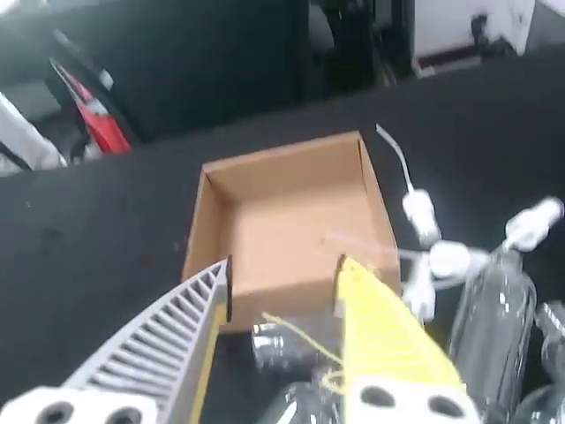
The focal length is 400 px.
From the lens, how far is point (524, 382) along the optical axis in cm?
26.1

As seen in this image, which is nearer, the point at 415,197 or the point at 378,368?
the point at 378,368

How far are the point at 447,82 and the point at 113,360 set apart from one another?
23.30 inches

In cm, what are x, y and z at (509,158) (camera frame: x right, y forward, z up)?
(23.1, 41.0, 5.6)

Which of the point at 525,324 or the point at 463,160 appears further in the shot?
the point at 463,160

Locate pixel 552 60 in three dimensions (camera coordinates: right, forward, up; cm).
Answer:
(33.7, 49.9, 19.2)

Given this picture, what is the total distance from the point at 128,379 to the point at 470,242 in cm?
33.4

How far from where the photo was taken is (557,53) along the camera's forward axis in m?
0.505

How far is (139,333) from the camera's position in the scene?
3.79 inches

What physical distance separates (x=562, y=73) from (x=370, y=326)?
51.9 cm

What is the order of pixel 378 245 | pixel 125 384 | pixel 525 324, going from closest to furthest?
pixel 125 384
pixel 525 324
pixel 378 245

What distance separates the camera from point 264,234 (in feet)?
1.518

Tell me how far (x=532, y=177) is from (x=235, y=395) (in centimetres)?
33.7

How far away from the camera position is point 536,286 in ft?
0.981

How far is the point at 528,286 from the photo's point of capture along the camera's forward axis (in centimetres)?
28.9

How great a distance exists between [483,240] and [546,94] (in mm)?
232

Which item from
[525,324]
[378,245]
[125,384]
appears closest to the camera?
[125,384]

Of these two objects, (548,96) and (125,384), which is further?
(548,96)

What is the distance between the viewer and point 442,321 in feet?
1.017

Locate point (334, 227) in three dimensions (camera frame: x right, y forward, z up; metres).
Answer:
(0.055, 0.430, -0.015)

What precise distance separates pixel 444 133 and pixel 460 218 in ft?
0.498

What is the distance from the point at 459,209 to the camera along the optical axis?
387 mm

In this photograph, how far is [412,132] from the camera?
51.7 cm
